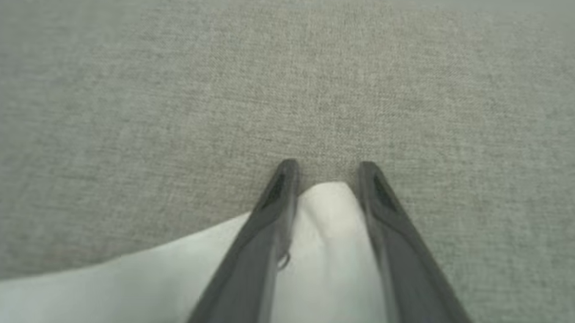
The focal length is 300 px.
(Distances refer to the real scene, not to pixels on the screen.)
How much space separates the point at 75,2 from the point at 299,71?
10.0 cm

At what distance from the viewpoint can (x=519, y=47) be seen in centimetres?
11.5

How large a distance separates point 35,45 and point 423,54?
0.15 meters

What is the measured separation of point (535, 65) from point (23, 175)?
0.19 metres

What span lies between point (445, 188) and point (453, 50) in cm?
6.1

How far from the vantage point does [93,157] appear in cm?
9.8

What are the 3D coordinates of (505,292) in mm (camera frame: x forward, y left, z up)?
(80, -61, -37)

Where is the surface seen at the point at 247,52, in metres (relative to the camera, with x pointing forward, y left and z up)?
(0.114, 0.015, 0.041)

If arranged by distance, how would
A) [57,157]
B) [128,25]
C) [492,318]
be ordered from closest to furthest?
1. [492,318]
2. [57,157]
3. [128,25]

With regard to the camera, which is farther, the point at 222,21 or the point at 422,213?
the point at 222,21

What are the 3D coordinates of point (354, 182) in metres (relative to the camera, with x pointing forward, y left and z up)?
(0.092, -0.021, -0.007)

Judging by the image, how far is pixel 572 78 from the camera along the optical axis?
0.355ft

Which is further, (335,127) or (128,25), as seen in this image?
(128,25)

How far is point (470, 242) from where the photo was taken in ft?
0.28

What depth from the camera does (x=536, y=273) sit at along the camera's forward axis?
8.1 cm

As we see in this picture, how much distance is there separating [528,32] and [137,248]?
17.0 cm

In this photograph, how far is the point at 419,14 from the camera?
0.12m

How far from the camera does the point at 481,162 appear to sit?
9.4cm

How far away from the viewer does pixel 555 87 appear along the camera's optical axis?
0.348 ft

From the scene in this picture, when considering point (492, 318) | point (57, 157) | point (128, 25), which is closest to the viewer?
point (492, 318)

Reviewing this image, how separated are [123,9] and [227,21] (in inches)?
1.69

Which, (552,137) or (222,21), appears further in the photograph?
(222,21)

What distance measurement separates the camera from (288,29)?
0.391 ft
